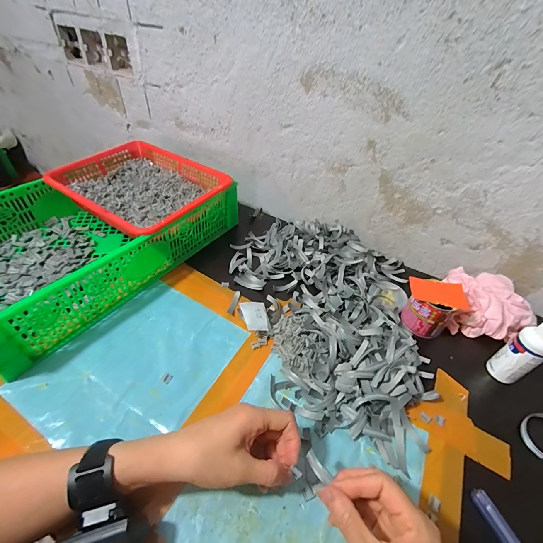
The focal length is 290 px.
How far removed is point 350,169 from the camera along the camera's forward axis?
1.795 ft

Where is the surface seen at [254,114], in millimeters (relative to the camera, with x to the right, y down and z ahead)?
(-35, -315, 586)

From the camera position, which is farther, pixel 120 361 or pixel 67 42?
pixel 67 42

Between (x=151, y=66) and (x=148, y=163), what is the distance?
206 mm

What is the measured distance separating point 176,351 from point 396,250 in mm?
456

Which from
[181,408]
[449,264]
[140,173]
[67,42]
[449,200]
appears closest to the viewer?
[181,408]

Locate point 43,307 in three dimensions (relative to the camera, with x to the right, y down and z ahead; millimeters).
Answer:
(-293, 46, 376)

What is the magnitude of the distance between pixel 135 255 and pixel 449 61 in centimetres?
52.7

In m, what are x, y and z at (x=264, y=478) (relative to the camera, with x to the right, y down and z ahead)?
(-0.006, 0.189, 0.266)

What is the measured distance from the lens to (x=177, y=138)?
0.718 m

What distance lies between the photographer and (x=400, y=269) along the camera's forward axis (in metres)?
0.581

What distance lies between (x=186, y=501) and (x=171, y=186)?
538mm

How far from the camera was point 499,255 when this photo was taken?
0.501 m

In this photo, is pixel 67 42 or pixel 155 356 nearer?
pixel 155 356

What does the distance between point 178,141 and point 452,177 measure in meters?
0.606

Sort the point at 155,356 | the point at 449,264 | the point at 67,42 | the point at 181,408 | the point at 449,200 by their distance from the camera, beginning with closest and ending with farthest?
the point at 181,408, the point at 155,356, the point at 449,200, the point at 449,264, the point at 67,42

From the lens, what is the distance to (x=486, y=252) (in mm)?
509

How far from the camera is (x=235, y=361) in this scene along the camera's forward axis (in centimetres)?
41.4

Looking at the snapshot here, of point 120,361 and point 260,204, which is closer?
point 120,361

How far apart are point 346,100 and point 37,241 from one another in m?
0.602

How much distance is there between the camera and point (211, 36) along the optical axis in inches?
21.18

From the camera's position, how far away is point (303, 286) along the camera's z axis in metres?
0.524

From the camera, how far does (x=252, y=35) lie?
19.70 inches
